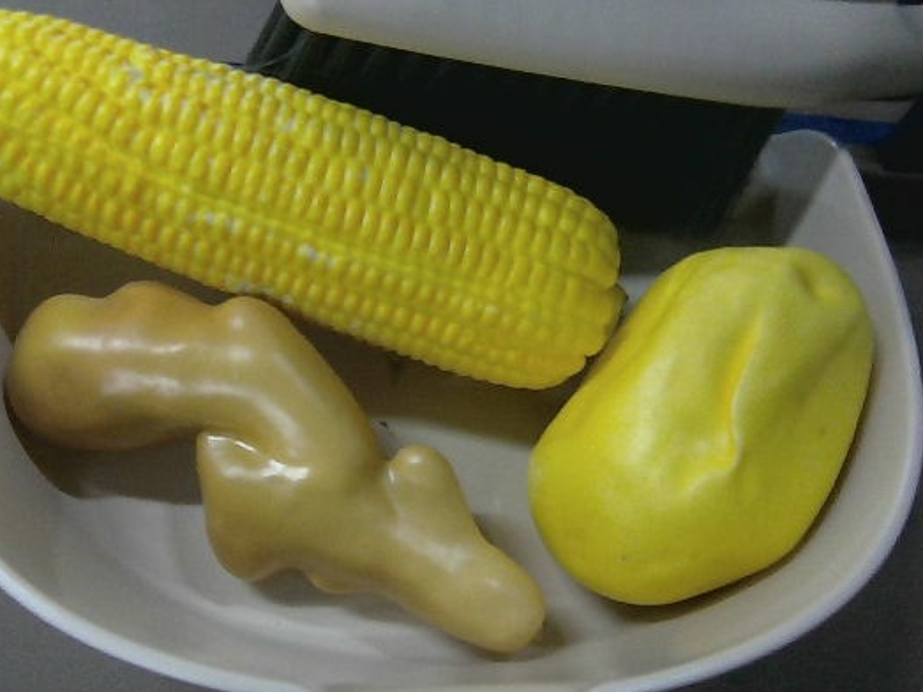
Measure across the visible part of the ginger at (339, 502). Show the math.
Real size ≈ 12.8 cm
Opposite edges: (53, 298), (532, 639)
Size in the image = √((532 − 53)² + (639 − 298)²) = 588 px
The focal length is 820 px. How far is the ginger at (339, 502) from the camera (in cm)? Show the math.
Distance from the camera = focal length × real size / size in the image = 820 × 12.8 / 588 = 17.9 cm
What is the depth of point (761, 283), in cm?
17.2
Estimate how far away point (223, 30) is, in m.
0.256
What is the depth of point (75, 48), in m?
0.172
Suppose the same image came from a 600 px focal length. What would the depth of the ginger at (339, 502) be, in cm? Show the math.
Distance from the camera = focal length × real size / size in the image = 600 × 12.8 / 588 = 13.1 cm
